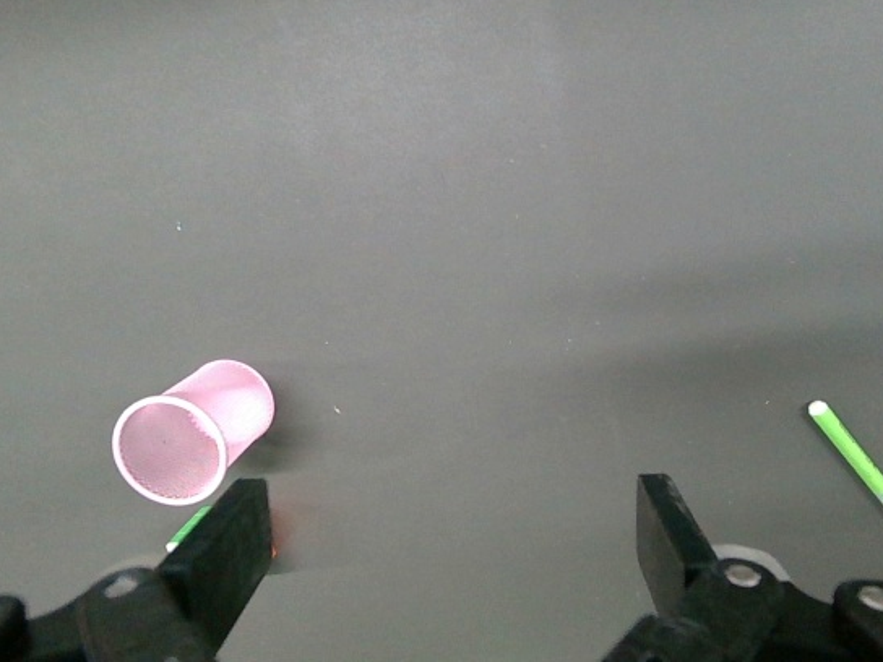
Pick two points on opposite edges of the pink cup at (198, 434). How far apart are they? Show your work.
Physical size ≈ 13.1 cm
Opposite edges: (124, 475), (272, 394)
Size in pixels = sqrt((272 - 124)^2 + (475 - 394)^2) = 169 px
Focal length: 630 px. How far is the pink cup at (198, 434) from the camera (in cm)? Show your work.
Distance = focal length * physical size / size in pixels = 630 * 13.1 / 169 = 48.8 cm
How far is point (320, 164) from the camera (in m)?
0.519
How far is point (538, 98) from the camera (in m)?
0.494
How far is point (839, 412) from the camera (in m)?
0.526
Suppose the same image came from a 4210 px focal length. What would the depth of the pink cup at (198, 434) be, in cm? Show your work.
Distance = focal length * physical size / size in pixels = 4210 * 13.1 / 169 = 326.3 cm
